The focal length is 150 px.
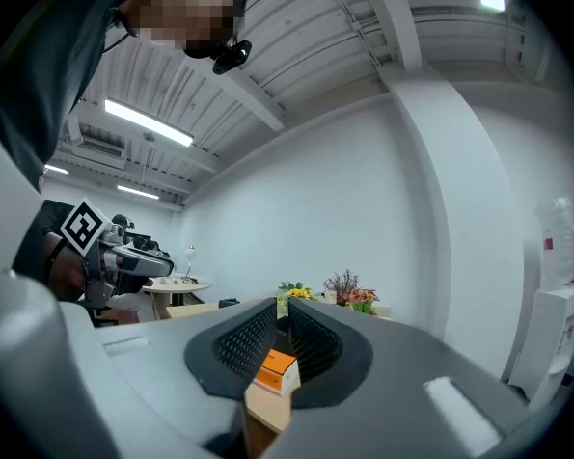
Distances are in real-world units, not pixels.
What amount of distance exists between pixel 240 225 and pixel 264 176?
0.779 meters

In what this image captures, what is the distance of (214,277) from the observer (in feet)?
7.560

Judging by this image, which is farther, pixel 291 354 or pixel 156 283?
pixel 156 283

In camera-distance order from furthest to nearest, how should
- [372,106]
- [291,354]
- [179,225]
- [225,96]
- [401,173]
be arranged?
[179,225] > [225,96] > [372,106] > [401,173] > [291,354]

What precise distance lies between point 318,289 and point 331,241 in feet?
1.441

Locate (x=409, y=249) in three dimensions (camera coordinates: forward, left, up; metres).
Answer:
(0.839, -0.856, -0.141)

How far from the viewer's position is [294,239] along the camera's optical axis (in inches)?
57.63

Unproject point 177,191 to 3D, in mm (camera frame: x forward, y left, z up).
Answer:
(4191, 3787, 1305)

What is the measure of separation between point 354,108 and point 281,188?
4.060ft

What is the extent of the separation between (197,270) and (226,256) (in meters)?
1.312

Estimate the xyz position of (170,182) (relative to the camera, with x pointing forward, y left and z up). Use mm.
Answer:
(3358, 3331, 1329)

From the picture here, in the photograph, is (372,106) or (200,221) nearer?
(372,106)

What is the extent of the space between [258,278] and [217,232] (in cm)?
131.8

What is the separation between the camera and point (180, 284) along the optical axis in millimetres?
1143

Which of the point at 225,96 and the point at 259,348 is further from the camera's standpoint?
the point at 225,96

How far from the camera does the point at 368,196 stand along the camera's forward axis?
1.080 m

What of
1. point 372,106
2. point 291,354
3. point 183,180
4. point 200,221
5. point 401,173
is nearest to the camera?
point 291,354

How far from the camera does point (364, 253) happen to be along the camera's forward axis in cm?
103.7

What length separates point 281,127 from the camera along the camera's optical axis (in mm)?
1686

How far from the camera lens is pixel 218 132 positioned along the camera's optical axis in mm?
2060

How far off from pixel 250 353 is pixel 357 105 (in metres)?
1.917

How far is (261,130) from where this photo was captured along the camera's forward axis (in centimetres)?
200.9

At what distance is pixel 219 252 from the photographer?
2325 mm
